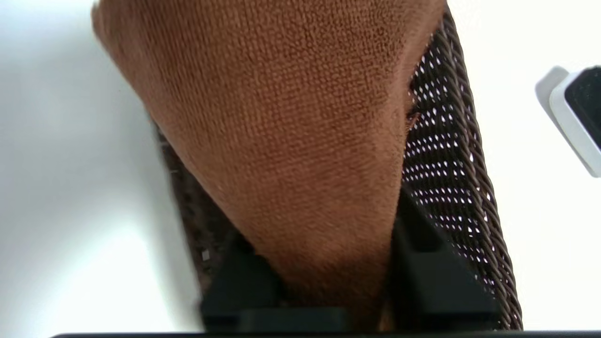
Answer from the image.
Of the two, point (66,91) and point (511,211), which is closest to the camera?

Point (66,91), I think.

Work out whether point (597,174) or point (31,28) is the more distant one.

Point (597,174), I'd say.

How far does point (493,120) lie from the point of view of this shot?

Somewhere near 32.3 cm.

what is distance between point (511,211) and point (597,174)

Best guess: 12.5 cm.

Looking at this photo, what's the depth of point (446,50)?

Roughly 22.3 cm from the viewpoint.

